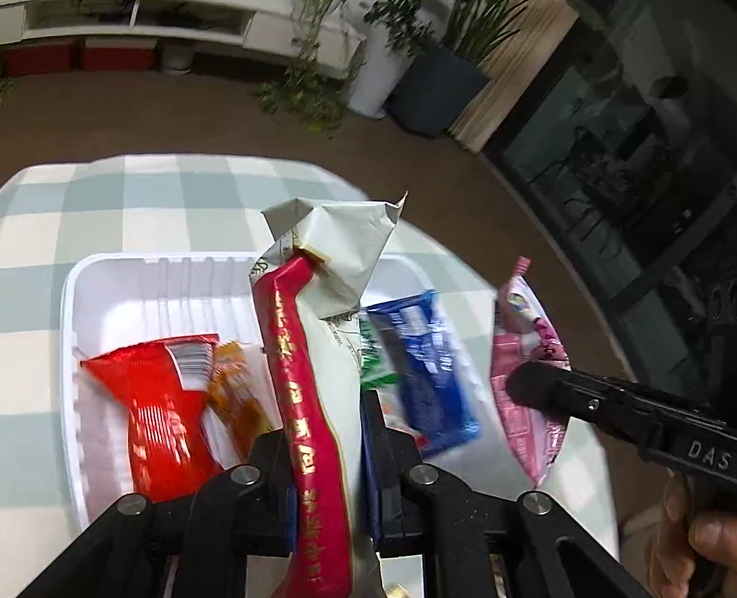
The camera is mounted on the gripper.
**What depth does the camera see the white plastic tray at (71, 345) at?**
6.0 inches.

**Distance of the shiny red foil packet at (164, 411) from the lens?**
5.9 inches.

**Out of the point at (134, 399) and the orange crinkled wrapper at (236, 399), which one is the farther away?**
The orange crinkled wrapper at (236, 399).

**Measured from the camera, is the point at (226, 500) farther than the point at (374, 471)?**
No.

